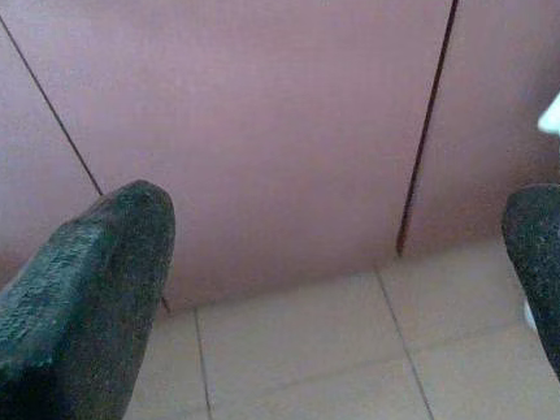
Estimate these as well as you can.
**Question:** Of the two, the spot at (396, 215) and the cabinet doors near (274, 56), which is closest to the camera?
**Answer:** The cabinet doors near (274, 56) is closest.

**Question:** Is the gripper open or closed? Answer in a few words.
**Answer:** It is wide open.

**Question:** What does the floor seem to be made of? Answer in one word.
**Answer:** Tile

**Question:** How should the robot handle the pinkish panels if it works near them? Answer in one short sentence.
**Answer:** Move slowly and avoid bumping or scraping their flat surfaces.

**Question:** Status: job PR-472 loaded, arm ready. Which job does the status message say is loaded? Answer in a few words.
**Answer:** Job PR-472

